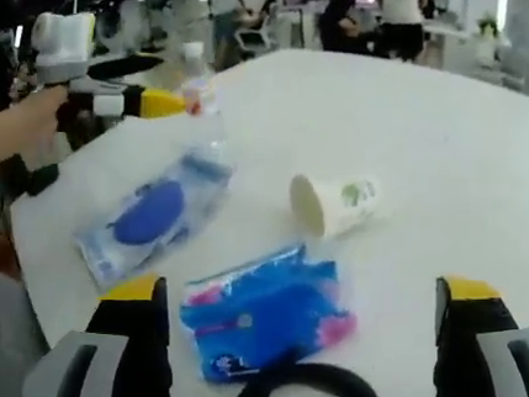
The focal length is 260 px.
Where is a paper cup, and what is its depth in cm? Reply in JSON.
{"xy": [333, 204], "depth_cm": 22.5}
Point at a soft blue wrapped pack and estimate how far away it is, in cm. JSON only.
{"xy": [263, 319], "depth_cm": 17.4}
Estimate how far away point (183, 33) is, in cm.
393.1
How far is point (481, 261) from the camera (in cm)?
21.7
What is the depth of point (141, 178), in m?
0.360
